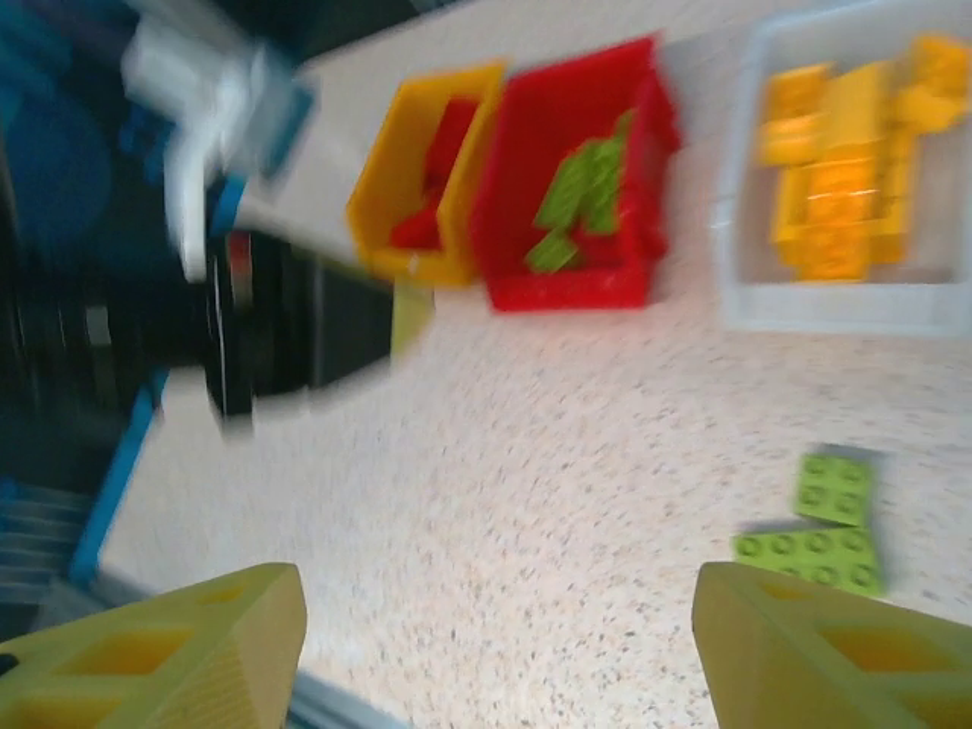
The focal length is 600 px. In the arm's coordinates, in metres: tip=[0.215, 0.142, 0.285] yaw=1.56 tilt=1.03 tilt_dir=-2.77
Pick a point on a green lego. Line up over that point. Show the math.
Green lego: at (836, 485)
Going straight down, the gripper lands at: (778, 639)
Error right in the image ~ 0.044 m
Error up in the image ~ 0.069 m
Image right, in the arm's axes = (cos(yaw), sin(yaw)) = (cos(1.56), sin(1.56)) = (0.011, 1.000)
Image up, in the arm's axes = (-sin(yaw), cos(yaw)) = (-1.000, 0.011)
Move = error right * image right + error up * image up = 0.044 * (0.011, 1.000) + 0.069 * (-1.000, 0.011) = (-0.069, 0.045) m
Target = tip + move = (0.215, 0.142) + (-0.069, 0.045) = (0.146, 0.187) m
Length of the move = sqrt((-0.069)**2 + 0.045**2) = 0.082 m
Lined up already (within 0.02 m)? 0.082 >= 0.02, so no
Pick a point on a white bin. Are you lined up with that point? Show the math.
White bin: at (922, 295)
Going straight down, the gripper lands at: (778, 639)
Error right in the image ~ 0.102 m
Error up in the image ~ 0.148 m
Image right, in the arm's axes = (cos(yaw), sin(yaw)) = (cos(1.56), sin(1.56)) = (0.011, 1.000)
Image up, in the arm's axes = (-sin(yaw), cos(yaw)) = (-1.000, 0.011)
Move = error right * image right + error up * image up = 0.102 * (0.011, 1.000) + 0.148 * (-1.000, 0.011) = (-0.147, 0.104) m
Target = tip + move = (0.215, 0.142) + (-0.147, 0.104) = (0.068, 0.246) m
Length of the move = sqrt((-0.147)**2 + 0.104**2) = 0.180 m
Lined up (within 0.02 m)? 0.180 >= 0.02, so no
